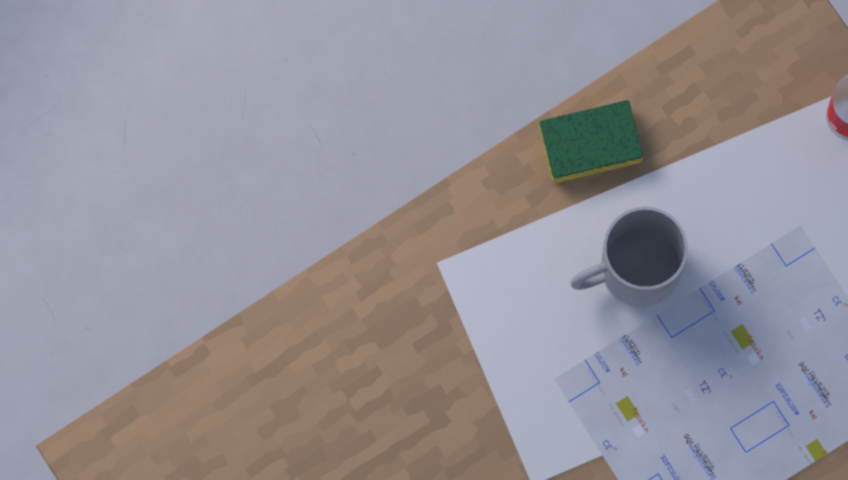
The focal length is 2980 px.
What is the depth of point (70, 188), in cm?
375.9
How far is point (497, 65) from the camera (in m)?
3.767
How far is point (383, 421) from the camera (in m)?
3.019
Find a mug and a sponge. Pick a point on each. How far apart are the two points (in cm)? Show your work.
Mug: pixel (639, 258), depth ≈ 303.3 cm
Sponge: pixel (591, 141), depth ≈ 303.1 cm
Gap across the image ≈ 12.9 cm
Depth gap = 303.3 - 303.1 = 0.2 cm
Straight-line distance = √(gap across the image² + depth gap²) = √(12.9² + 0.2²) = 12.9 cm
